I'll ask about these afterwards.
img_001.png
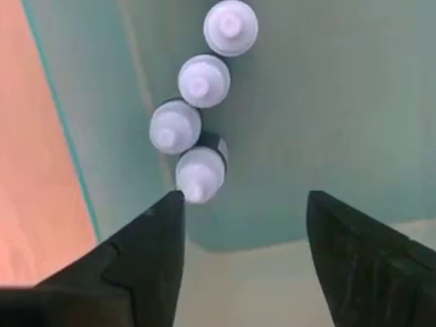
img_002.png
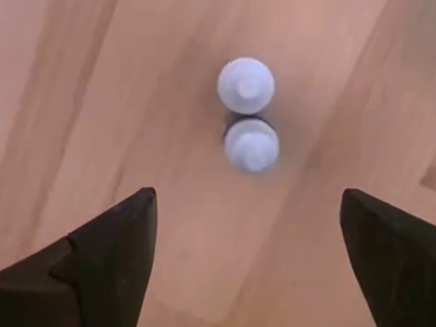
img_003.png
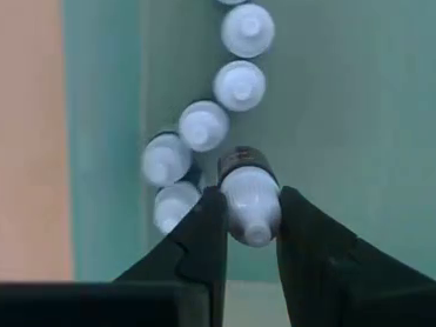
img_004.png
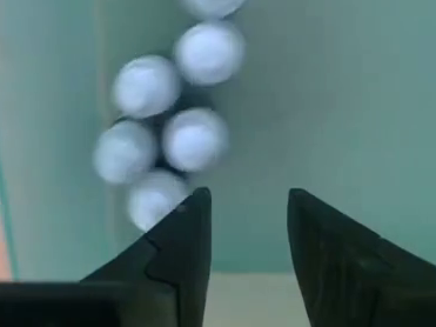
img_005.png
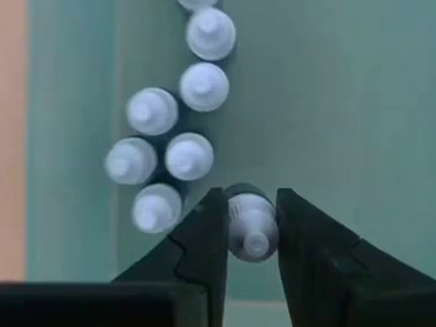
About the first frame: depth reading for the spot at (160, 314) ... 7.6 centimeters
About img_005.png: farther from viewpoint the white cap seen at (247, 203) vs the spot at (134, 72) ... The spot at (134, 72)
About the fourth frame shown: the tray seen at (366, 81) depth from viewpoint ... 14.5 centimeters
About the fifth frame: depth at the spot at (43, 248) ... 18.2 centimeters
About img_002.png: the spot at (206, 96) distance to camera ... 15.1 centimeters
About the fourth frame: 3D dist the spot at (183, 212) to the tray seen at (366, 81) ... 9.5 centimeters
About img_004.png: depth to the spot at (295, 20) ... 13.7 centimeters
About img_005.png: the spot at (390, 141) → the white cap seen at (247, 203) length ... 10.3 centimeters
